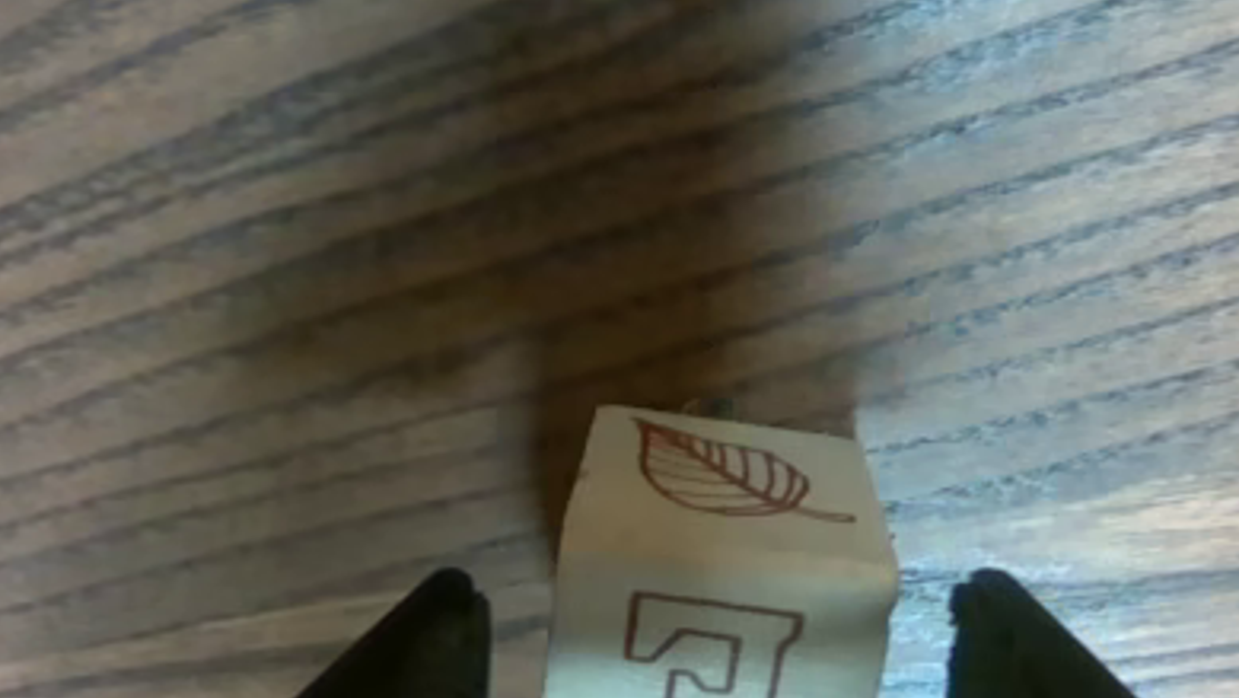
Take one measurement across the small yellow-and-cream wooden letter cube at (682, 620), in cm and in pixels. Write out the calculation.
True size ≈ 2.9 cm
Edges: (557, 604), (882, 646)
Size in pixels = √((882 - 557)² + (646 - 604)²) = 328 px
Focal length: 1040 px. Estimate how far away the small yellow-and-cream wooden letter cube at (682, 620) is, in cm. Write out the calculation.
Depth = focal length × true size / size in pixels = 1040 × 2.9 / 328 = 9.2 cm
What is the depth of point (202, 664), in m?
0.129
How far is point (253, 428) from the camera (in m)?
0.121
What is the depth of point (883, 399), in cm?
11.8
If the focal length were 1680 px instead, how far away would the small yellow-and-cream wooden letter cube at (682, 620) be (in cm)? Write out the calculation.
Depth = focal length × true size / size in pixels = 1680 × 2.9 / 328 = 14.9 cm
